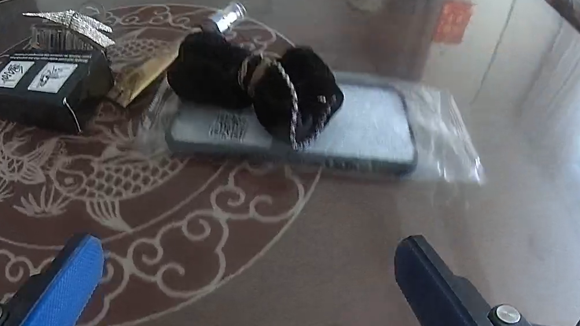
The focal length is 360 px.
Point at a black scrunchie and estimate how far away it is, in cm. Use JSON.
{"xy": [257, 88], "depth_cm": 21.2}
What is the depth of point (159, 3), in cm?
37.8
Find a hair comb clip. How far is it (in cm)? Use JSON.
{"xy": [70, 28], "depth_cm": 26.3}
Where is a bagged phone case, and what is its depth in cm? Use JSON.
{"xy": [367, 128], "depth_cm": 22.4}
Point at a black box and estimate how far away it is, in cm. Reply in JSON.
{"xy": [47, 88], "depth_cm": 22.8}
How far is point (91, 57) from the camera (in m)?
0.250
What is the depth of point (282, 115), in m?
0.200
